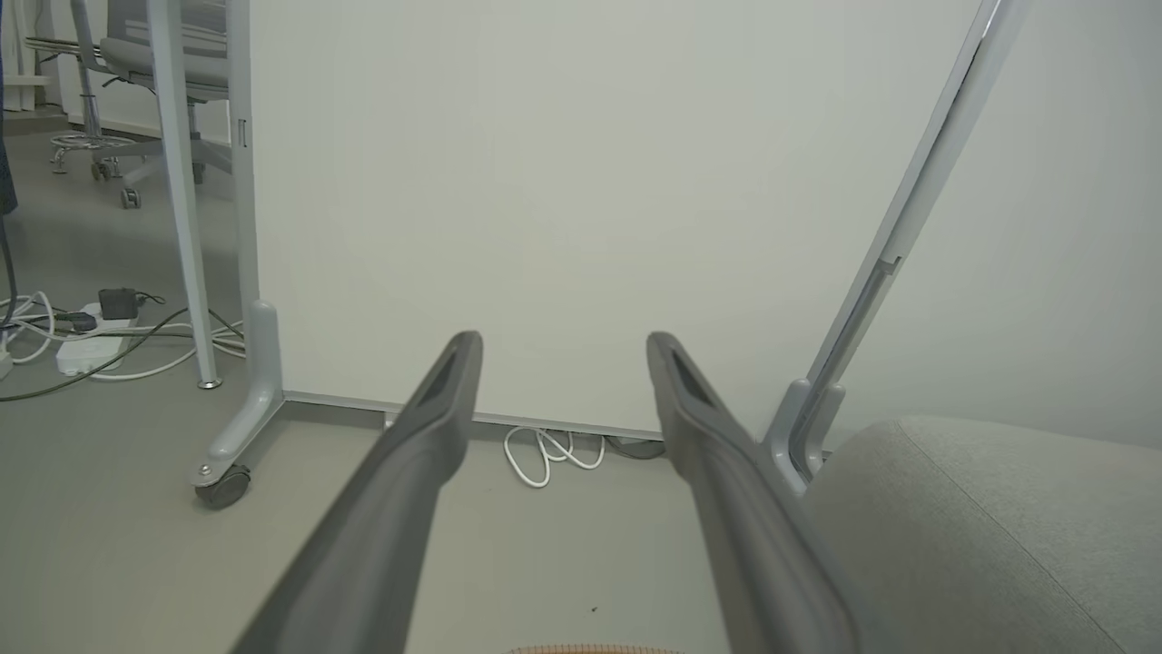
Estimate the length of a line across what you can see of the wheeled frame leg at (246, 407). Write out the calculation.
True size ≈ 27.5 cm
Edges: (210, 506), (277, 324)
Size in pixels = √((277 − 210)² + (506 − 324)²) = 194 px
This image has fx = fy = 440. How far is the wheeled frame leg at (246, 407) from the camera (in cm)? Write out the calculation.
Depth = focal length × true size ÷ size in pixels = 440 × 27.5 ÷ 194 = 62.4 cm
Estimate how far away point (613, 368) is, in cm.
79.1
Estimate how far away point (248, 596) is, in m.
0.518
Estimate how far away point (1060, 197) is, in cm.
71.8
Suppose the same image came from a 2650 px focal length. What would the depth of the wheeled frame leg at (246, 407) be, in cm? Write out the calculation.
Depth = focal length × true size ÷ size in pixels = 2650 × 27.5 ÷ 194 = 375.6 cm
